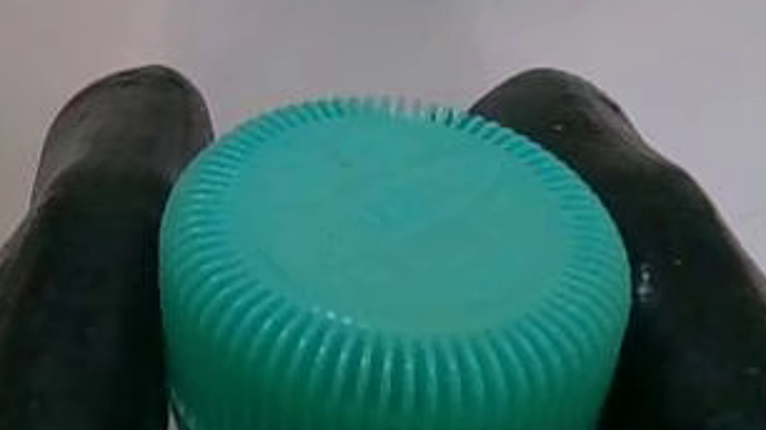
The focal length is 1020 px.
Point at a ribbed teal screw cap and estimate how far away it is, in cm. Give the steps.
Pixel: (396, 281)
Endpoints: (166, 320), (619, 343)
Size in pixels = √((619 − 166)² + (343 − 320)²) = 454 px
Actual size ≈ 2.8 cm
Distance = focal length × actual size / size in pixels = 1020 × 2.8 / 454 = 6.3 cm
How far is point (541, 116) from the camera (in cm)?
8.7
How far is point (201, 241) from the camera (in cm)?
6.4
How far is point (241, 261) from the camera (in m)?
0.06
